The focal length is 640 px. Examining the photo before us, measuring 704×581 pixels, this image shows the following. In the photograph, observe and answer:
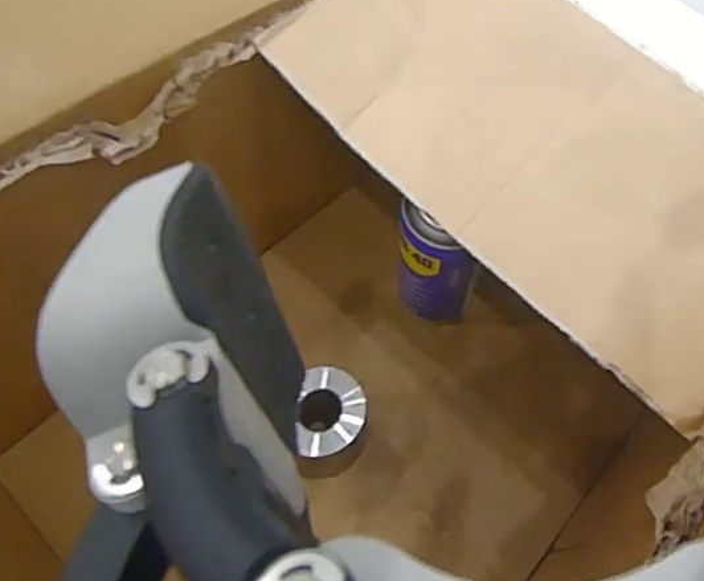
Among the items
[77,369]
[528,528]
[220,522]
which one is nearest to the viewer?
[220,522]

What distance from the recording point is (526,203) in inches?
9.49

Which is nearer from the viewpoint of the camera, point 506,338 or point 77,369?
point 77,369

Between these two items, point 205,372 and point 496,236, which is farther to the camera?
point 496,236

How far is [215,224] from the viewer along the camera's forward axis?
11.6 cm

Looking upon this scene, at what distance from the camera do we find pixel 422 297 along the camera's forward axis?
0.338 metres

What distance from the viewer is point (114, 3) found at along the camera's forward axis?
0.827ft

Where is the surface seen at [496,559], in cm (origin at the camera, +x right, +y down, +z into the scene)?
(6.9, 12.9, 31.8)

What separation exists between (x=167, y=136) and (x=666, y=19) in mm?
428

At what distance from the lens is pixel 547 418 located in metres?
0.342

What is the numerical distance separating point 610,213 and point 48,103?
0.669ft

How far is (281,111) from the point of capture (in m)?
0.307

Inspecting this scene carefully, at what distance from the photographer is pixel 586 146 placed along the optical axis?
0.797 feet

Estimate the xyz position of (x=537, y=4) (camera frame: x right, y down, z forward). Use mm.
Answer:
(81, -130, 266)

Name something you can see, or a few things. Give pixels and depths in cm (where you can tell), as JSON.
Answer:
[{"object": "small metal ring", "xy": [331, 414]}, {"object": "upright blue spray can", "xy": [429, 269], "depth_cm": 30.7}]

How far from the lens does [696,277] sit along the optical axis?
22.0cm

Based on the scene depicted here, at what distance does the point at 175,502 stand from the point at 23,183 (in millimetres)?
199
